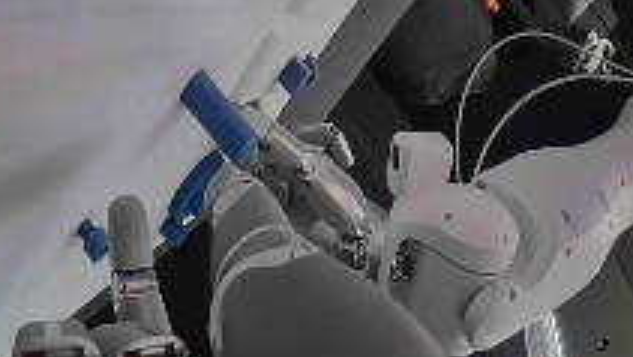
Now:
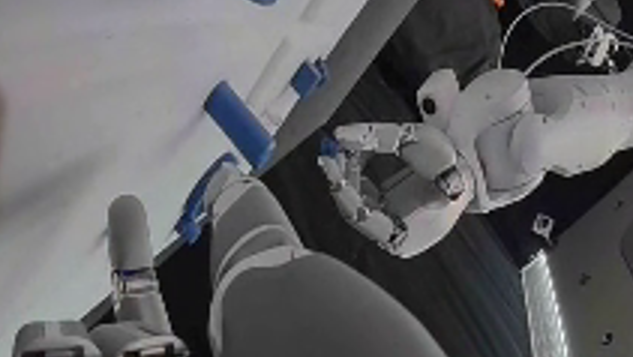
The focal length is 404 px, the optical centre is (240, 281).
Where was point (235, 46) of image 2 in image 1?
[214, 35]
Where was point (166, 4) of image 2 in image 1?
out of view
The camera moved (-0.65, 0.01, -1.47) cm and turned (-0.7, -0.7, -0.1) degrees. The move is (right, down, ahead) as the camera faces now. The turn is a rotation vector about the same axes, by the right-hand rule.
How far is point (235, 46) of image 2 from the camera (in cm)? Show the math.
Same point in image 1: (214, 35)
Lens distortion: too large to triangulate
Estimated depth ≈ 19.8 cm
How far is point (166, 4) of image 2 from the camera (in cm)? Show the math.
Same point in image 1: out of view, so can't triangulate
Estimated depth ≈ 12.7 cm
